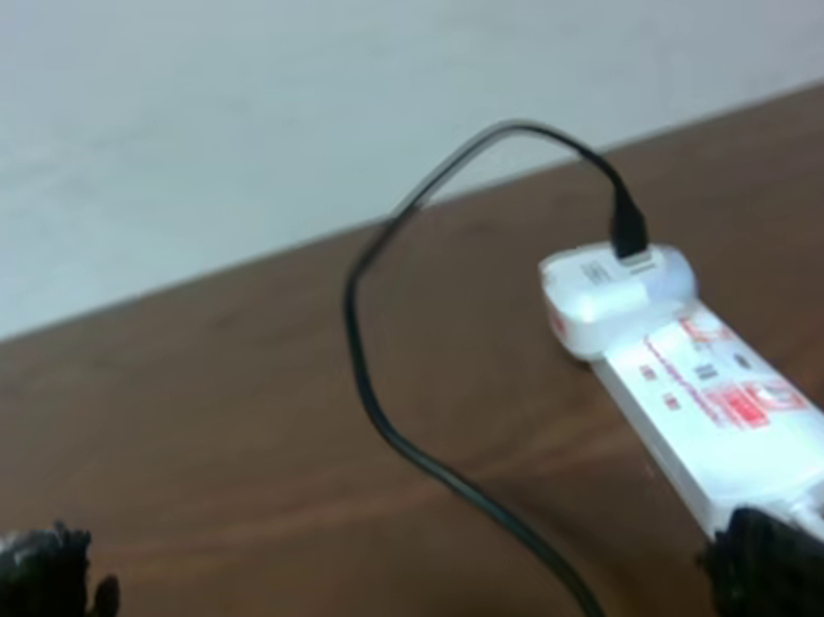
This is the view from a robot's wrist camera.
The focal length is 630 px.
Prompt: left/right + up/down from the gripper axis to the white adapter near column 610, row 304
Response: Shift 10.8 cm to the right and 3.7 cm down.

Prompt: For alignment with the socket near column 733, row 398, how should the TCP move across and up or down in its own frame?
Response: The in-plane displacement from the gripper axis to the socket near column 733, row 398 amounts to 15.1 cm to the right and 6.2 cm down.

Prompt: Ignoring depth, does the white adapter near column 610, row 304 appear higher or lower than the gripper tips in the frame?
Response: The white adapter near column 610, row 304 is higher in the frame.

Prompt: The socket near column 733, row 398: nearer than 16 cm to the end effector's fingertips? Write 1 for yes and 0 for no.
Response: 0

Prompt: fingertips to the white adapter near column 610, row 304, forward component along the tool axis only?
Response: Approximately 21.6 cm.

